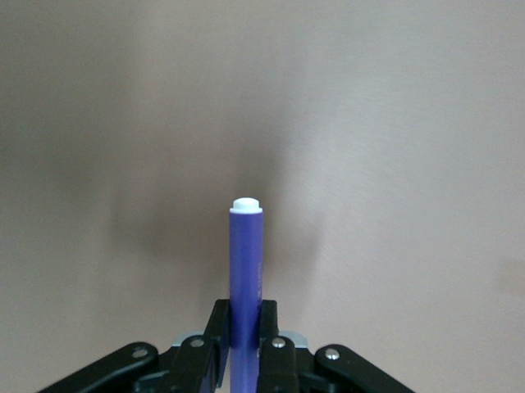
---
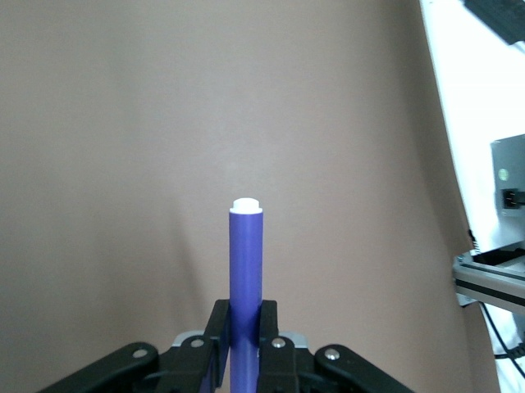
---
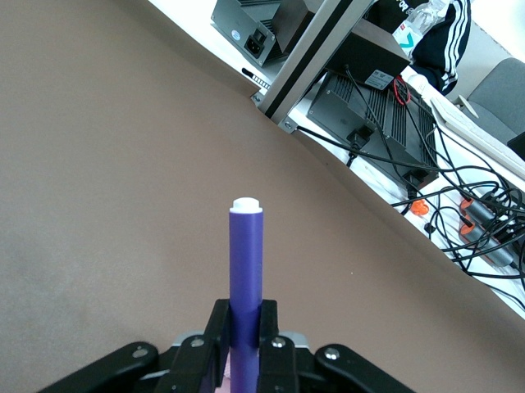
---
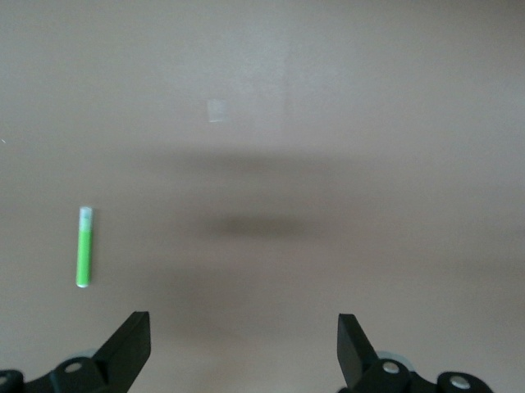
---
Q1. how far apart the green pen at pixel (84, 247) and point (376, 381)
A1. About 0.508 m apart.

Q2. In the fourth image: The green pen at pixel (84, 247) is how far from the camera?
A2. It's roughly 0.494 m from the lens.

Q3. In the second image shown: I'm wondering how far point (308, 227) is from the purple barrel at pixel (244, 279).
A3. Best guess: 0.285 m.

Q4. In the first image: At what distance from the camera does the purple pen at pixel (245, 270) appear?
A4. Its depth is about 0.140 m.

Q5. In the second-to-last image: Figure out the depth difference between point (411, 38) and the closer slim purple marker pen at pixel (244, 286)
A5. That's about 0.687 m.

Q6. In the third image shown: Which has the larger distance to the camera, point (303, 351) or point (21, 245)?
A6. Farther: point (21, 245)

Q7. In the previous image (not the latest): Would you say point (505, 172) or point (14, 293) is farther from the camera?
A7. Looks like point (505, 172).

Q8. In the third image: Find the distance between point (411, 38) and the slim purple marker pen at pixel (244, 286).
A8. It's about 0.919 m.

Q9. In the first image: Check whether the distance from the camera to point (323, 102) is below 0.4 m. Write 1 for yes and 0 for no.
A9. 1

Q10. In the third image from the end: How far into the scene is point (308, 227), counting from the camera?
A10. The depth is 0.422 m.

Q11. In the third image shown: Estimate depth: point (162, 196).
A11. Roughly 0.302 m.

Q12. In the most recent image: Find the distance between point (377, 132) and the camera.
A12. It's roughly 0.458 m from the lens.

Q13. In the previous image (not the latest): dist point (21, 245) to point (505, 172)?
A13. About 1.079 m.

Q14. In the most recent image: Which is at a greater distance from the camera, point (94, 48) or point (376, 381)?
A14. Point (94, 48) lies farther out.

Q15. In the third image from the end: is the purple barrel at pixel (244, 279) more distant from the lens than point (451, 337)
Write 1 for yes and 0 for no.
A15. 0

